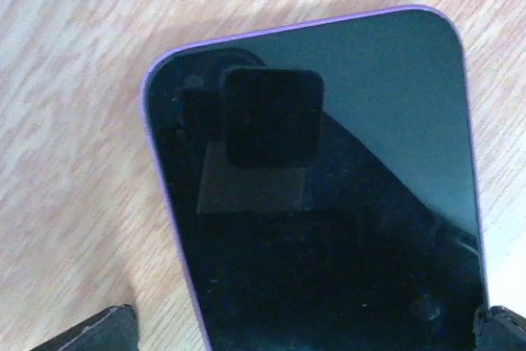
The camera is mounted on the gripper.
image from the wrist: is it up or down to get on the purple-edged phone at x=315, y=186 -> Head up to aim at the purple-edged phone at x=315, y=186.
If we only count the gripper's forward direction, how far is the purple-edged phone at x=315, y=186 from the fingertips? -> About 7 millimeters, forward only.
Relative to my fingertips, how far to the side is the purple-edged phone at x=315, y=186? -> 2 millimeters right to line up with the purple-edged phone at x=315, y=186.
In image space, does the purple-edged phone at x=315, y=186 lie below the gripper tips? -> No.
